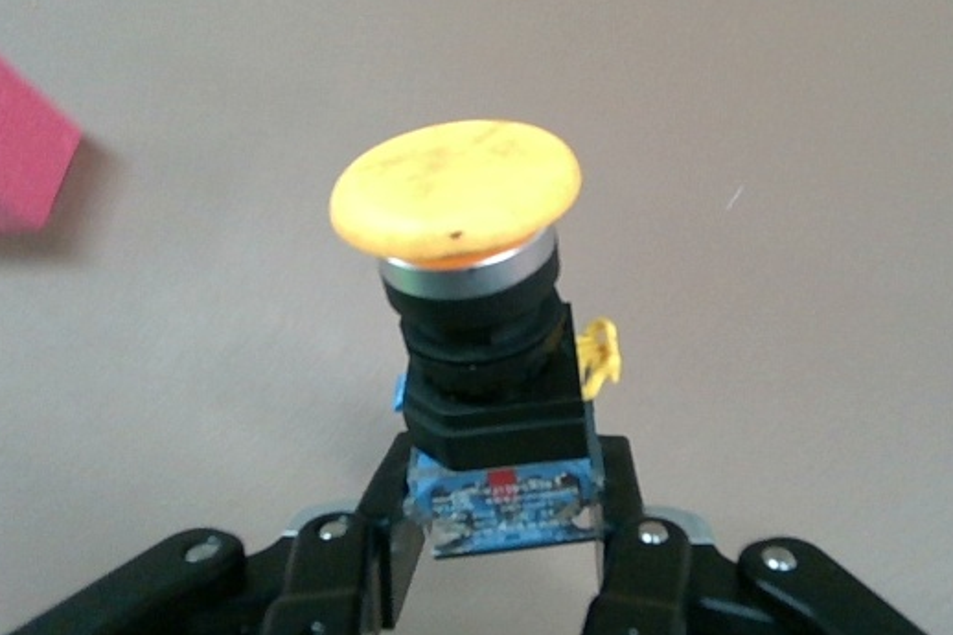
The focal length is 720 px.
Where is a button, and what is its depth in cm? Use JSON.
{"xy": [486, 337], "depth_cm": 11.0}
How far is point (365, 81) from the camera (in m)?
0.351
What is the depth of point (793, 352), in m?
0.255
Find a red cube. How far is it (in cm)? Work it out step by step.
Pixel: (8, 144)
Edges: (22, 76), (22, 232)
Size in the image = 232 - 76 = 156 px
Physical size ≈ 7.1 cm
Depth = focal length × physical size / size in the image = 720 × 7.1 / 156 = 32.8 cm
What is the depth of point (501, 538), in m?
0.131
